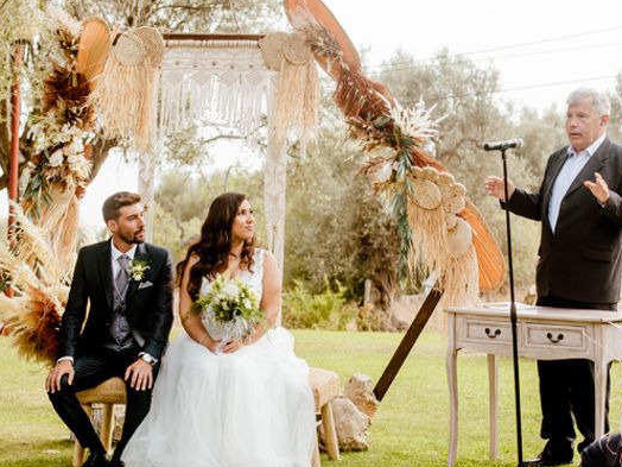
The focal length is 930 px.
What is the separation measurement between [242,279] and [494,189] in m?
1.59

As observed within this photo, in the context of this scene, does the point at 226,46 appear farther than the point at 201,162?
No

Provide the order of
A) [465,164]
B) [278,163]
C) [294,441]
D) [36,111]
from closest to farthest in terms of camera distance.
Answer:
[294,441] < [278,163] < [36,111] < [465,164]

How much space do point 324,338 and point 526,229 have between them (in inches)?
225

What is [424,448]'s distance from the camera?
6.04m

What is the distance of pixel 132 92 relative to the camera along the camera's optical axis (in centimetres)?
635

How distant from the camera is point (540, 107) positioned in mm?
22884

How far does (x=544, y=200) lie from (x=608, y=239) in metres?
0.46

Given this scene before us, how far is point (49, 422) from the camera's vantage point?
6932 mm

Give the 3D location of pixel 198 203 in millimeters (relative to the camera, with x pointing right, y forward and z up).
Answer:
(-3060, 25505, 809)

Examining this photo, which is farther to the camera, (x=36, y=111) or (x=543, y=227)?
(x=36, y=111)

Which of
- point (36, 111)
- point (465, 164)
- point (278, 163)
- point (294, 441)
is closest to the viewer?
point (294, 441)

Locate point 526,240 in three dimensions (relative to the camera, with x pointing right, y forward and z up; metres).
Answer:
(4.06, 17.58, -0.13)

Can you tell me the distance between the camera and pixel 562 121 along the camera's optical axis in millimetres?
23035

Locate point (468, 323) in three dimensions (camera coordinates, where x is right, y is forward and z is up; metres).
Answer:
(0.88, 5.25, -0.51)

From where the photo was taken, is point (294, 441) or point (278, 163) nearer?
point (294, 441)

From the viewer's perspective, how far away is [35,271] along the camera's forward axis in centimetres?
599

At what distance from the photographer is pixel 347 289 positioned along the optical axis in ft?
60.3

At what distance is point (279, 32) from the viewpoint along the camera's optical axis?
6323 mm

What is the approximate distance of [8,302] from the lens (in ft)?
18.0

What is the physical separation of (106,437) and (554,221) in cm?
300

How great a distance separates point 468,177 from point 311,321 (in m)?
4.62

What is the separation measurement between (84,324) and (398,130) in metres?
2.30
